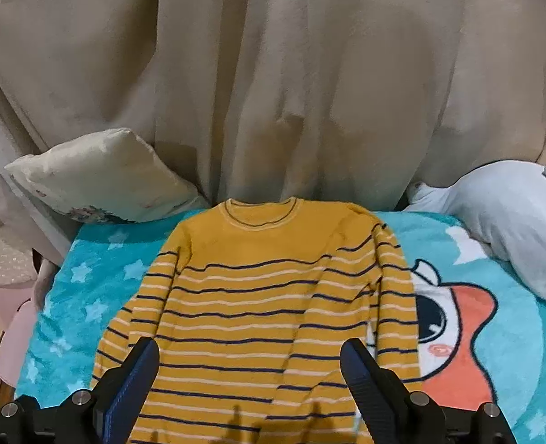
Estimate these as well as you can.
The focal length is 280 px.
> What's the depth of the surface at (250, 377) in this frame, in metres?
0.289 m
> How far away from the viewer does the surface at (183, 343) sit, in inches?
12.8 in
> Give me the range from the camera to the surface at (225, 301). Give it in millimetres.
363 mm
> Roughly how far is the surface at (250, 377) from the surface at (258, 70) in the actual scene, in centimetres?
39.2 cm
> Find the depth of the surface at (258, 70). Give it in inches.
13.3 in
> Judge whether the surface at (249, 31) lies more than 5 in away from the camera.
yes
